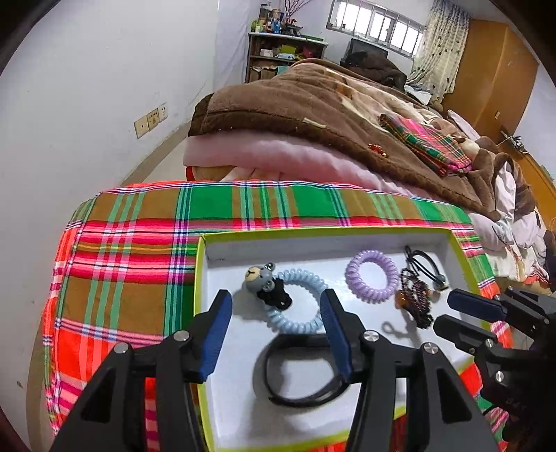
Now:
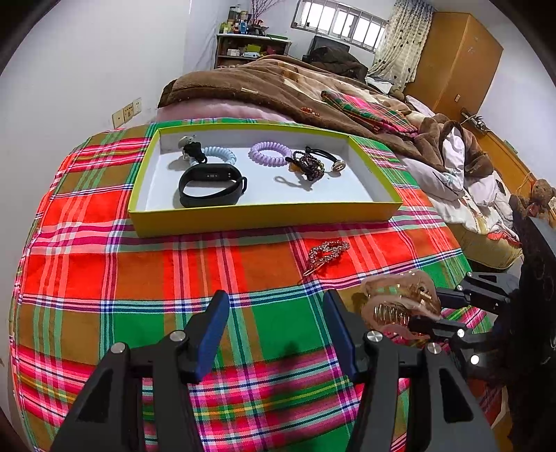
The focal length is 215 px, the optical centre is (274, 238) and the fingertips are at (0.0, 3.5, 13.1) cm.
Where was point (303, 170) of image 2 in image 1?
[410, 307]
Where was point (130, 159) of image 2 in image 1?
[158, 271]
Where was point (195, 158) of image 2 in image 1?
[276, 307]
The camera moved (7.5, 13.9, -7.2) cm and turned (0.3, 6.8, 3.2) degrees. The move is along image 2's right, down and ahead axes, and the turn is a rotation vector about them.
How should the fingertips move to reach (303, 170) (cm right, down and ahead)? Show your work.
Same point in image 1: (410, 307)
Lens distortion: too large to triangulate
Depth ≈ 24.2 cm
Right of the camera ≈ 3.4 cm
Down from the camera ≈ -8.0 cm
From the fingertips = (right, down, depth) - fingertips = (3.4, -8.0, 24.2) - (0.0, 3.5, 13.1) = (3.4, -11.5, 11.1) cm
Between the fingers? no
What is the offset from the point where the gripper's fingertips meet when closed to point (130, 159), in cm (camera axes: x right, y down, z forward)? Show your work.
Same point in image 1: (158, 271)
Lens distortion: too large to triangulate
Depth ≈ 22.0 cm
Right of the camera ≈ -18.9 cm
Down from the camera ≈ -10.4 cm
From the fingertips = (right, down, depth) - fingertips = (-18.9, -10.4, 22.0) - (0.0, 3.5, 13.1) = (-18.9, -13.9, 8.9) cm
Between the fingers? no
